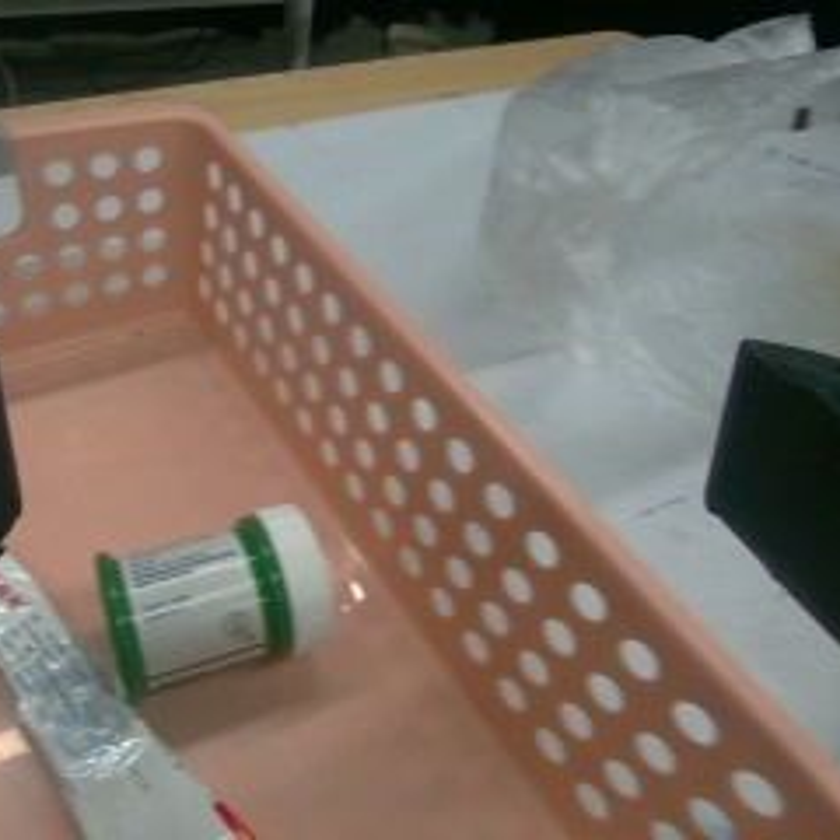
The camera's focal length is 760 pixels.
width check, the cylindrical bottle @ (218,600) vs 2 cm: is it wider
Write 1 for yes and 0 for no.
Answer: 1
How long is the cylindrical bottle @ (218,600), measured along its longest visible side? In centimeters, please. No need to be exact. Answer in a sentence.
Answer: The longest side of the cylindrical bottle @ (218,600) is approximately 5 cm.
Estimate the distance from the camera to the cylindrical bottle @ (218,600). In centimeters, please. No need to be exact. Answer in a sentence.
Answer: The distance from the camera to the cylindrical bottle @ (218,600) is 19 cm.
